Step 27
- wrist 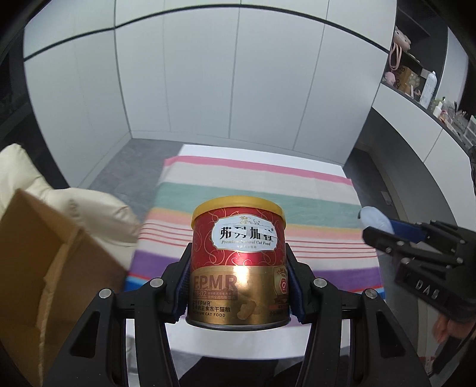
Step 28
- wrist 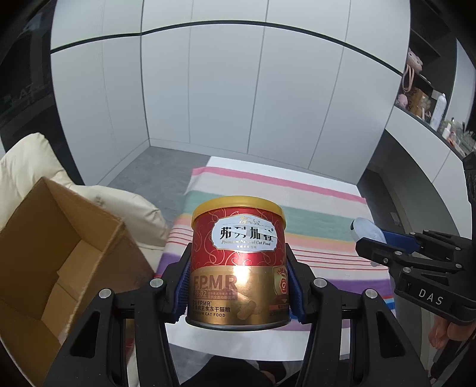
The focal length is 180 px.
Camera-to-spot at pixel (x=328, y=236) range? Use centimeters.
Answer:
around 40.4 cm
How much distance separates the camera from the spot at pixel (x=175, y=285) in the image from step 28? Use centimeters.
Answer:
around 7.6 cm
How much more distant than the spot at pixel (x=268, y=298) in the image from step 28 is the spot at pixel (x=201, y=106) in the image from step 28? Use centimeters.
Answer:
around 106.1 cm
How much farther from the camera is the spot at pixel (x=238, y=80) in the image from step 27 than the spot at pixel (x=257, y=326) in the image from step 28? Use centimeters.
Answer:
85.8 cm
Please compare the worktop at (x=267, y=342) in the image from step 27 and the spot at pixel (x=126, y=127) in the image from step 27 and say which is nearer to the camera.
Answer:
the worktop at (x=267, y=342) in the image from step 27
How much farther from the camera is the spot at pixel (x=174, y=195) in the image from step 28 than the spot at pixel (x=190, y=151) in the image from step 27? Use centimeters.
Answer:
55.5 cm
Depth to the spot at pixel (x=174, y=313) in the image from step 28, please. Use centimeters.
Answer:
around 6.4 cm
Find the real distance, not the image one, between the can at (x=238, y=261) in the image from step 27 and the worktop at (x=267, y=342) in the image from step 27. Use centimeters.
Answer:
around 26.4 cm
